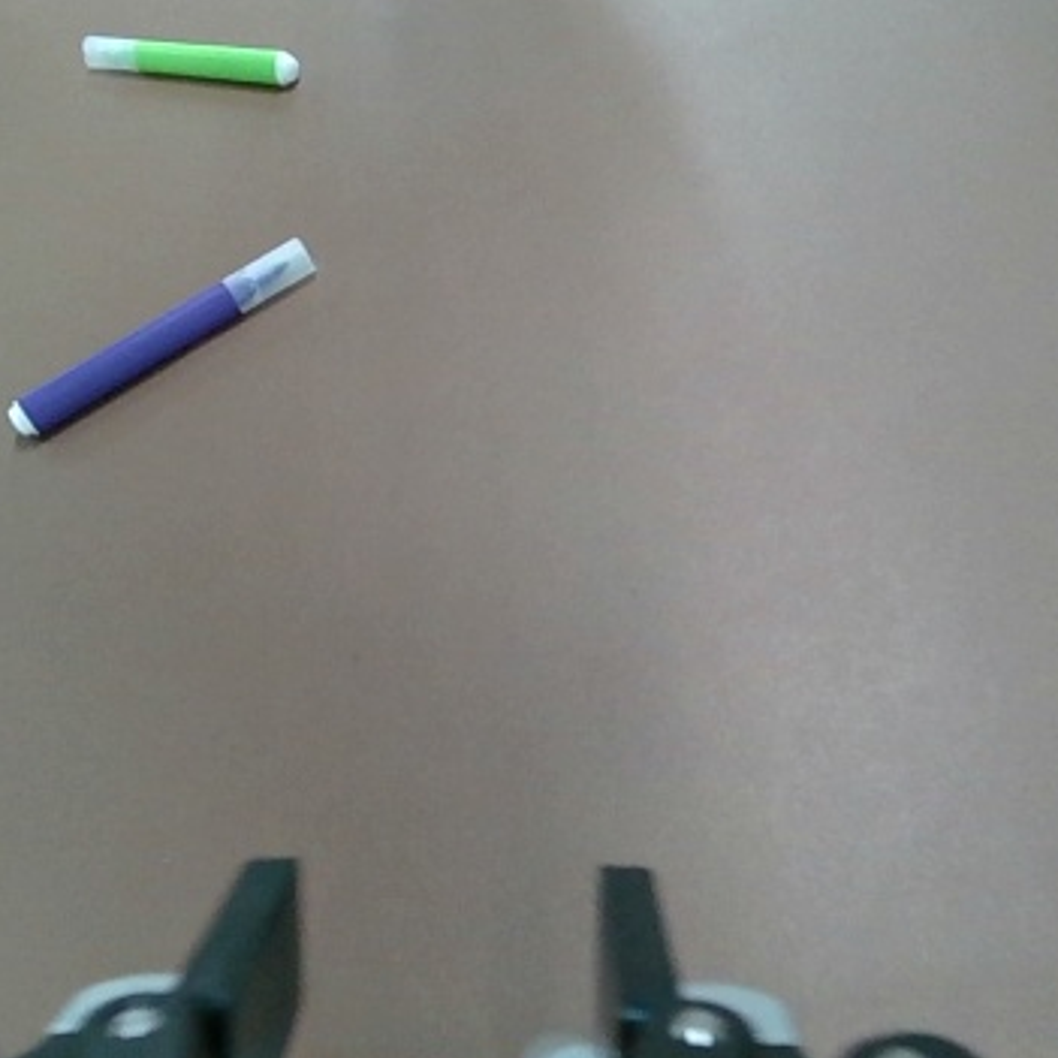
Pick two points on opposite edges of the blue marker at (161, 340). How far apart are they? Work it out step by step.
Physical size ≈ 13.2 cm
Opposite edges: (14, 427), (308, 255)
Size in the image = √((308 − 14)² + (427 − 255)²) = 341 px
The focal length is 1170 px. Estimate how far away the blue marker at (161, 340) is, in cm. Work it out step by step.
Distance from the camera = focal length × physical size / size in the image = 1170 × 13.2 / 341 = 45.3 cm
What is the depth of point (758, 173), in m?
0.460
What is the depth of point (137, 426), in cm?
44.2
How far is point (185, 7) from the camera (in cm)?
63.3
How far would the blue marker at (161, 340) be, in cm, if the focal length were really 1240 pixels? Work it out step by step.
Distance from the camera = focal length × physical size / size in the image = 1240 × 13.2 / 341 = 48.0 cm
